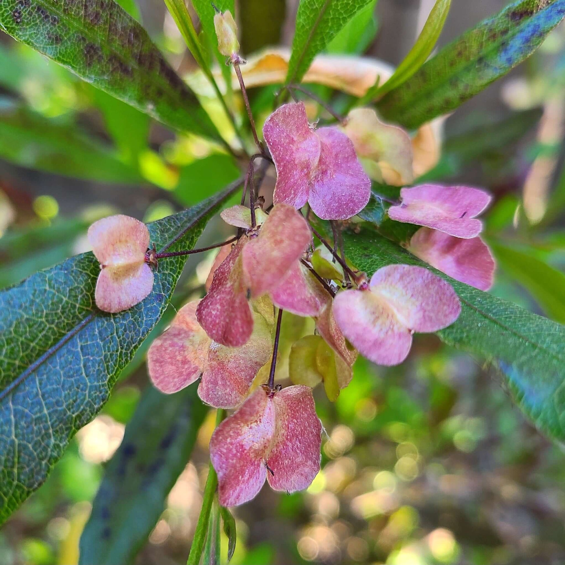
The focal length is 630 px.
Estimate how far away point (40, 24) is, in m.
0.105
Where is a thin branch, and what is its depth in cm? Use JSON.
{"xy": [187, 251], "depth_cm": 10.3}
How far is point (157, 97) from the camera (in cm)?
12.4
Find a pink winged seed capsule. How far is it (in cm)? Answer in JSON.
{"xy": [261, 278], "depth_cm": 8.5}
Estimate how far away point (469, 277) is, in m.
0.110
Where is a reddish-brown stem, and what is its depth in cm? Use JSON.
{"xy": [247, 106], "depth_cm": 10.4}
